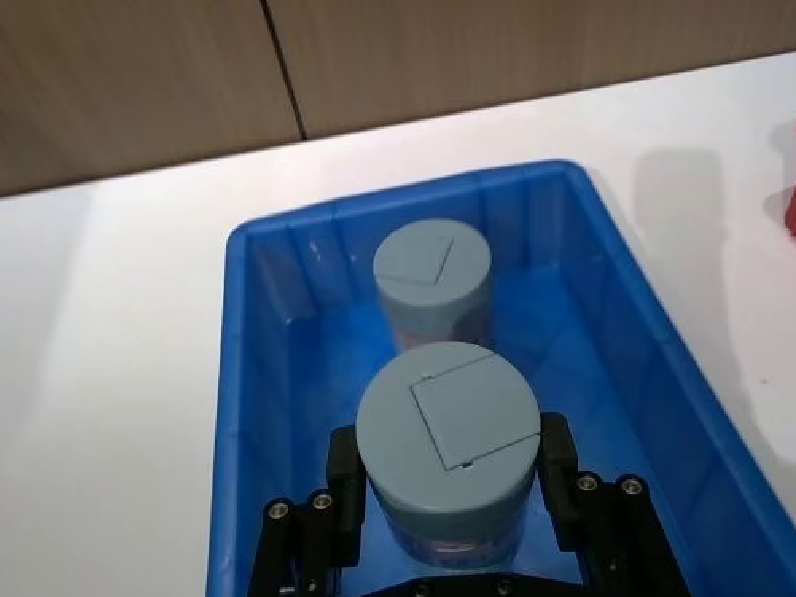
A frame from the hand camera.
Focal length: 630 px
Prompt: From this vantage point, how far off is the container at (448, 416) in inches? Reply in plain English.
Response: The distance between the lens and the container at (448, 416) is 6.8 inches.

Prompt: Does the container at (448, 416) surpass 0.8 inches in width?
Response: yes

